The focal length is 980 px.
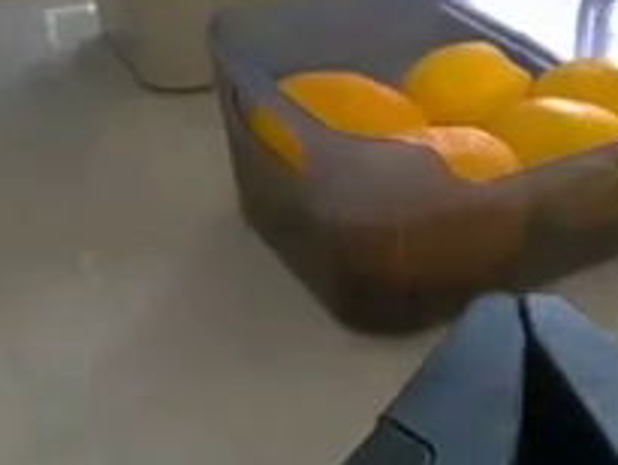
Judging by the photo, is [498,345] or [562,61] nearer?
[498,345]

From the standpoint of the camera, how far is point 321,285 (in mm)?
354

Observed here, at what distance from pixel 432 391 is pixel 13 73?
0.509 m

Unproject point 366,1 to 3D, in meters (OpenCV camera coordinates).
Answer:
(0.026, -0.101, 0.422)

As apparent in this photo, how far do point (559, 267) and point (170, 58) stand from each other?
24.6 centimetres

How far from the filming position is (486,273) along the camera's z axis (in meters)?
0.344

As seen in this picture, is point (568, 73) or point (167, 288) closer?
point (167, 288)

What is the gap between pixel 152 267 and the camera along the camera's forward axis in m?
0.385

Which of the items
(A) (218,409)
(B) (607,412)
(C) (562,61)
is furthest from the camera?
(C) (562,61)

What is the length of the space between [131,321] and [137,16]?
20.8cm

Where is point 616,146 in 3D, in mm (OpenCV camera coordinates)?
(111, -31, 339)

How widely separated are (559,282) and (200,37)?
0.784 feet

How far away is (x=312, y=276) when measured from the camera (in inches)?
14.09

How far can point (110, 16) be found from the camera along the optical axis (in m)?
0.555

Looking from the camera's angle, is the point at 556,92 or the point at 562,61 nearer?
the point at 556,92

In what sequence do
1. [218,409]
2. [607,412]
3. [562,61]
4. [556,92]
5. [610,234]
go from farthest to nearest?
[562,61] > [556,92] > [610,234] > [218,409] > [607,412]

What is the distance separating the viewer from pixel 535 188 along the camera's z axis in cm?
33.0

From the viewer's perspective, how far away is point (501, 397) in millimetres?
77

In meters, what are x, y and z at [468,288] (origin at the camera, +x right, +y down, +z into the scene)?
(0.058, 0.020, 0.345)

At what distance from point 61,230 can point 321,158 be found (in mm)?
141

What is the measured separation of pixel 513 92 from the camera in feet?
1.352

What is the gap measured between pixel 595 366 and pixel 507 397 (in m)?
0.010

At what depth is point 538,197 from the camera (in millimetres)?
333
